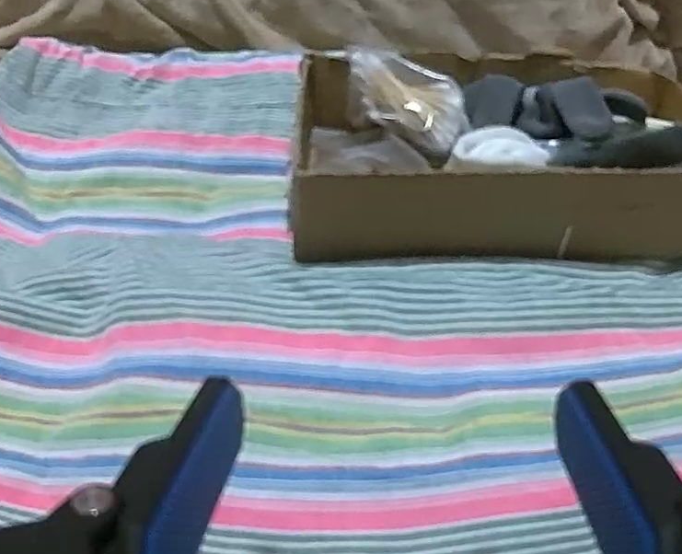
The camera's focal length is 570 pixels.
| d(the striped towel located at column 307, row 353, the shallow cardboard box located at column 519, row 220) | 12.2 cm |
| 3D distance between the spot at pixel column 284, row 403 and the spot at pixel column 442, row 130 | 15.9 cm |
| farther of the spot at pixel column 190, row 179 and the striped towel located at column 307, row 353 | the spot at pixel column 190, row 179 |
| the spot at pixel column 109, row 152 behind the shallow cardboard box located at column 519, row 220 (depth) | 9.1 cm |
